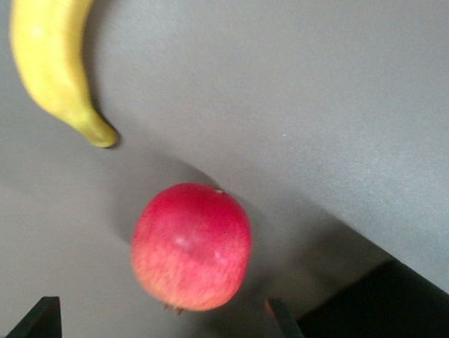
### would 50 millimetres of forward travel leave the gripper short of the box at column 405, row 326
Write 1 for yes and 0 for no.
0

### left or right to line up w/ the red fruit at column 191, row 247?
right

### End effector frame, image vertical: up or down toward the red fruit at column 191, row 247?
up

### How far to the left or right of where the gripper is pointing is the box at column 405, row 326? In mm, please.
right: 138

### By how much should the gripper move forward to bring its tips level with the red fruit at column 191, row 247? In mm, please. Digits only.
26

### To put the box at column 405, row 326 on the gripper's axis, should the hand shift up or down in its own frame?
down

